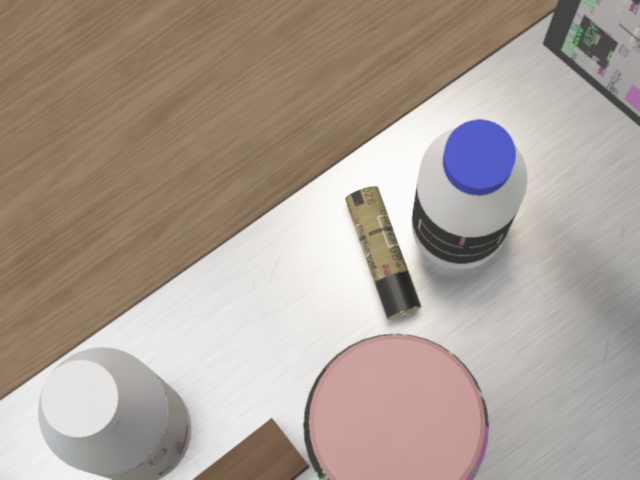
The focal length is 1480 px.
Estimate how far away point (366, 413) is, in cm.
63.1
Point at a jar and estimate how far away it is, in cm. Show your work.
Location: (395, 413)
Endpoints: (305, 406), (486, 406)
Size in pixels = 486 − 305 = 181 px
Physical size ≈ 8.0 cm
Depth = focal length × physical size / size in pixels = 1480 × 8.0 / 181 = 65.4 cm
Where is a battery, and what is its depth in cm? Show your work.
Location: (382, 252)
Endpoints: (360, 189), (405, 316)
Size in pixels = √((405 − 360)² + (316 − 189)²) = 135 px
Physical size ≈ 6.6 cm
Depth = focal length × physical size / size in pixels = 1480 × 6.6 / 135 = 72.4 cm
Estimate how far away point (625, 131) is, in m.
0.76
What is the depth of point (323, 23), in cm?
161.4
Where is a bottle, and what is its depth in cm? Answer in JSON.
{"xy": [113, 416], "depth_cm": 57.7}
